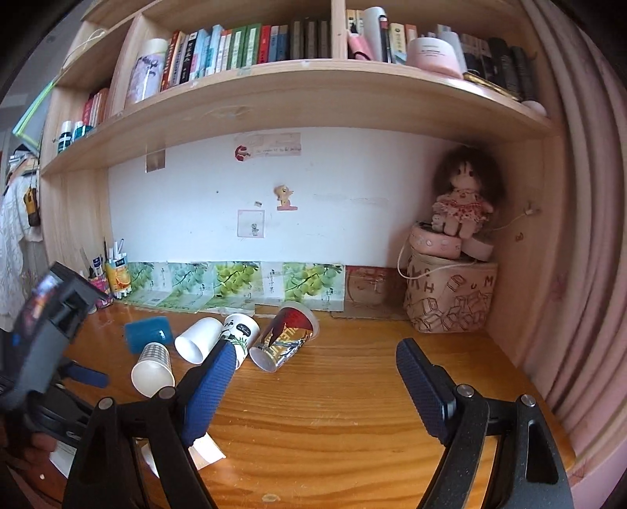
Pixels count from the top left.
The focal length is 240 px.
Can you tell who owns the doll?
No, I can't tell from a photo.
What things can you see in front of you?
I can see several cups lying on a wooden desk, a doll above a patterned basket, a shelf of books, pens in holders, a pink curtain and black gripper arms.
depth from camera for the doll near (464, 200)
about 42.9 cm
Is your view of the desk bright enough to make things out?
Yes, the desk is well lit and easy to make out, though the corners of the image are dark.
